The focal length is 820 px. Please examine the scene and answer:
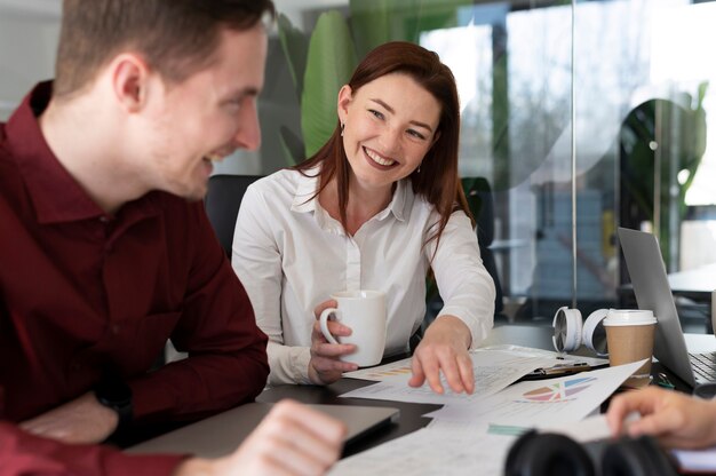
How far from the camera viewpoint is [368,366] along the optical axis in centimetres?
151

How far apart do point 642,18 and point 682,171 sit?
72cm

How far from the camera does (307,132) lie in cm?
385

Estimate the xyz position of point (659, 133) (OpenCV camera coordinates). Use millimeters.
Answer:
(1402, -487, 3822)

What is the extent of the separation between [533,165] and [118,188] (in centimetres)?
308

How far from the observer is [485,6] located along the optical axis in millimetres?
3879

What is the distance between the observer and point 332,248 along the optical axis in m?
1.92

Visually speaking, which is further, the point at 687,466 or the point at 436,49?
the point at 436,49

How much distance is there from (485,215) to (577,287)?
0.65 meters

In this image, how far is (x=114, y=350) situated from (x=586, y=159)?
3.12 meters

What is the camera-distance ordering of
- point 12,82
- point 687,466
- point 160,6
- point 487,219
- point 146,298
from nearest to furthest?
1. point 687,466
2. point 160,6
3. point 146,298
4. point 12,82
5. point 487,219

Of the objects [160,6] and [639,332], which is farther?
[639,332]

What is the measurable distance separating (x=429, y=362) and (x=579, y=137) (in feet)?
9.43

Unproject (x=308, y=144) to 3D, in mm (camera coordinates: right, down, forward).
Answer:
(-233, -437, 3855)

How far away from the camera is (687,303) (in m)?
3.80

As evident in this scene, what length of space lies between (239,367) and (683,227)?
3.06m

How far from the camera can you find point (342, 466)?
2.93ft

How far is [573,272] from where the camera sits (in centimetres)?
395

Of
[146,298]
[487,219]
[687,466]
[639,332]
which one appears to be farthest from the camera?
[487,219]

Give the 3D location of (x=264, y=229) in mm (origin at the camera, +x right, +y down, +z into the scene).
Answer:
(-212, -20, 1872)

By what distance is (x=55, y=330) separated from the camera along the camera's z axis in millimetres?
1064

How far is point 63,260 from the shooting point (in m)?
1.05

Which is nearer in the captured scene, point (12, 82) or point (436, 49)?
point (12, 82)
